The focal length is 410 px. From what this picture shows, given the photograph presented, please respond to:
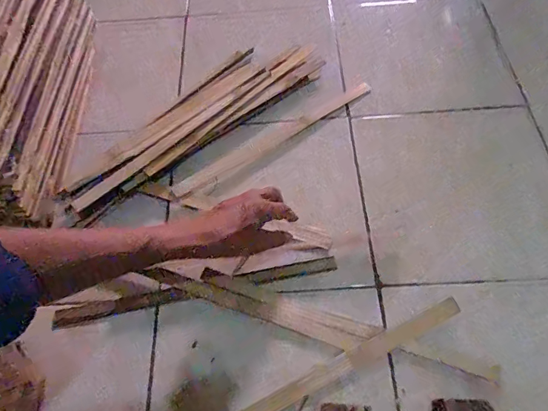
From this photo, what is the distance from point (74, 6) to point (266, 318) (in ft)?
1.845

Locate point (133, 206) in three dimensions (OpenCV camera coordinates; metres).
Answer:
(-0.209, 0.001, 0.610)

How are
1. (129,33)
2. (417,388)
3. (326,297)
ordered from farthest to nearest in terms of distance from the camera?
(129,33)
(326,297)
(417,388)

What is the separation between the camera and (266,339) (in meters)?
0.534

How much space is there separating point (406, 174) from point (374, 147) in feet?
0.226

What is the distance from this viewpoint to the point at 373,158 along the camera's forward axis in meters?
0.654

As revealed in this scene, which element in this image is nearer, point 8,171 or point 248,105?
point 8,171

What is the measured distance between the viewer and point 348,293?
0.550 meters

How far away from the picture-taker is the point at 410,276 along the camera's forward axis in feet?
1.886

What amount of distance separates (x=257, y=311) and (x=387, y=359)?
17.4 centimetres

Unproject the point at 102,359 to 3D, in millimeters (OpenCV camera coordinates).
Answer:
(-220, 197, 524)

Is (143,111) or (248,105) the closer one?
(248,105)

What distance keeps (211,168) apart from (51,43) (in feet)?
0.941

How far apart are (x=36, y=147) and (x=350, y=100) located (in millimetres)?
485

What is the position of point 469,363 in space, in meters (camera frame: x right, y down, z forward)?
(0.237, 0.191, 0.497)

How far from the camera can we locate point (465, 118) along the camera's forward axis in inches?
26.70

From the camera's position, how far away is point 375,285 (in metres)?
0.549

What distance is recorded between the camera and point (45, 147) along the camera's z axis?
0.572 meters

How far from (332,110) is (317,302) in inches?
12.86

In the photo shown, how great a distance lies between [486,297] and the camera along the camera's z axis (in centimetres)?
53.9

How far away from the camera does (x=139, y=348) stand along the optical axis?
1.749 feet

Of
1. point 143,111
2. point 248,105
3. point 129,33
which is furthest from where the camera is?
point 143,111
